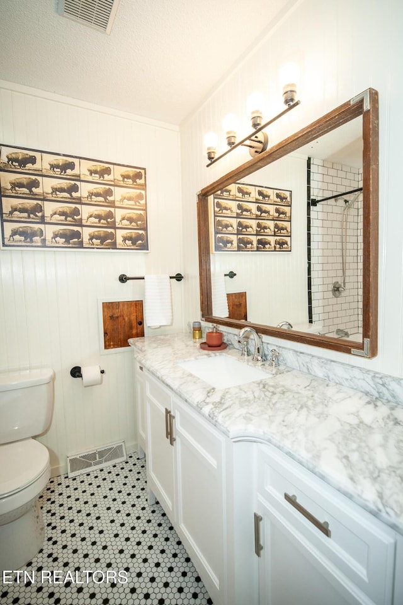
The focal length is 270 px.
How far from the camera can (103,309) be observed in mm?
2010

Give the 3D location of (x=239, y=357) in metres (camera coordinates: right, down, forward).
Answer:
(0.21, 0.30, 1.52)

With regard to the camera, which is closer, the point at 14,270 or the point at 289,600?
the point at 289,600

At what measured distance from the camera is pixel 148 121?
2.11 metres

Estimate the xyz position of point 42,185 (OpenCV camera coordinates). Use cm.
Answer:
(-103, -76, 178)

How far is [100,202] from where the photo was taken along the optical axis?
1.96 metres

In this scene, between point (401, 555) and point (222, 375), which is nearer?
point (401, 555)

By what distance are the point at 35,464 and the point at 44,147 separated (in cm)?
187

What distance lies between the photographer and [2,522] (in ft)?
3.97

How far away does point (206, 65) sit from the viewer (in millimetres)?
1580

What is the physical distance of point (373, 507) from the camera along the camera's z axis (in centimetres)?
52

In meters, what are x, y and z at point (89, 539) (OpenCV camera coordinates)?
(-0.58, 1.24, 1.44)

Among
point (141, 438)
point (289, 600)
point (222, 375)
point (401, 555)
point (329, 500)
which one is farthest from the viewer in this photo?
point (141, 438)

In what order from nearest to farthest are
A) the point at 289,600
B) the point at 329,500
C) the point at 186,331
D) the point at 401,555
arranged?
the point at 401,555, the point at 329,500, the point at 289,600, the point at 186,331

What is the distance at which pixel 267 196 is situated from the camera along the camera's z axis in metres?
1.44

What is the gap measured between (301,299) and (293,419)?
0.61 meters

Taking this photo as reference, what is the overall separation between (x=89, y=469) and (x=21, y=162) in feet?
6.90

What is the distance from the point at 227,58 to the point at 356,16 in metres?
0.78

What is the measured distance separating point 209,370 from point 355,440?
920 millimetres

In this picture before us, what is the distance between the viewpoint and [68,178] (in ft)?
6.10

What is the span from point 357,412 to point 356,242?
59 cm

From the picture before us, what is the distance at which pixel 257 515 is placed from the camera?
85cm

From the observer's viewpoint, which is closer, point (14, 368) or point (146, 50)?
point (146, 50)
